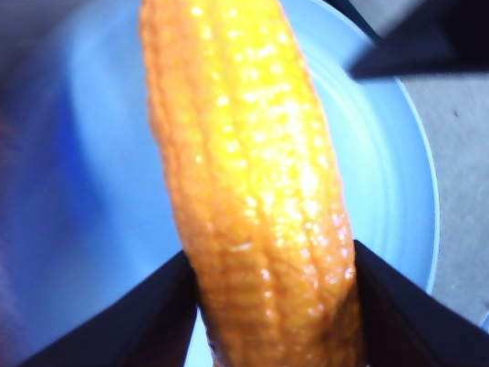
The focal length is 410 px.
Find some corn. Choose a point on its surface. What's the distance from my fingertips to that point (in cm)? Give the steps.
Where the fingertips would meet: pixel (280, 252), depth ≈ 12.3 cm
Corn: pixel (248, 162), depth ≈ 9.0 cm
Forward = object depth − fingertip depth = 9.0 − 12.3 = -3.3 cm
Right of the fingertips ≈ -0.7 cm
Down from the fingertips ≈ -2.8 cm
Distance = √(forward² + right² + down²) = √((-3.3)² + (-0.7)² + (-2.8)²) = 4.4 cm
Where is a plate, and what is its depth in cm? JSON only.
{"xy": [379, 198], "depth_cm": 32.0}
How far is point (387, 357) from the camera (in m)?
0.091
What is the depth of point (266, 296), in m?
0.089
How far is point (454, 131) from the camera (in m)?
0.372
